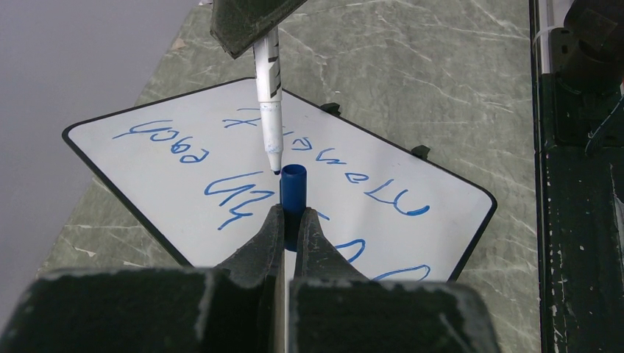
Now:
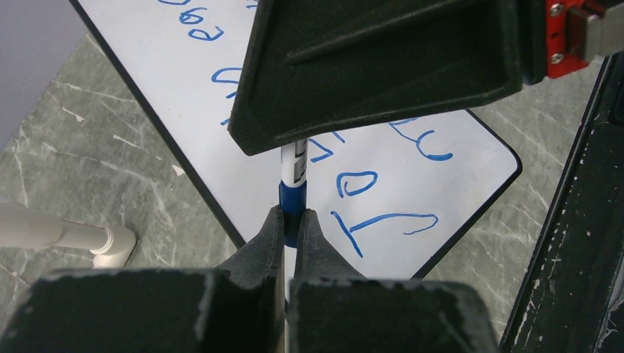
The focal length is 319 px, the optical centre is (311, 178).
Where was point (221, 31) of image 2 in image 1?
[206, 152]
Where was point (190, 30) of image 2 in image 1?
[181, 157]
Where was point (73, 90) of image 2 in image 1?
[83, 229]
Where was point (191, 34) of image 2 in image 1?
[182, 160]
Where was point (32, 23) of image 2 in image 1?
[47, 181]
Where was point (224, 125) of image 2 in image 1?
[221, 229]
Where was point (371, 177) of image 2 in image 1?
[359, 244]
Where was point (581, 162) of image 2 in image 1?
[548, 184]
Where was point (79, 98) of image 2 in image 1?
[90, 236]
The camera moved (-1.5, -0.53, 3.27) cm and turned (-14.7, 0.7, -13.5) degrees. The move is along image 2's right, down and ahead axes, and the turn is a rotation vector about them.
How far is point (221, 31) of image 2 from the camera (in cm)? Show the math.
Same point in image 1: (206, 152)
Lens distortion: small
Without the rotation = (206, 152) rotated by (14.7, -0.7, 13.5) degrees = (214, 40)
Parallax in y = 40 - 31 = 9 px, too small to triangulate
Estimated depth ~ 29.9 cm
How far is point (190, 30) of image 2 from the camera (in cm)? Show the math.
Same point in image 1: (181, 157)
Lens distortion: small
Without the rotation = (181, 157) rotated by (14.7, -0.7, 13.5) degrees = (187, 39)
Parallax in y = 39 - 30 = 9 px, too small to triangulate
Estimated depth ~ 28.8 cm
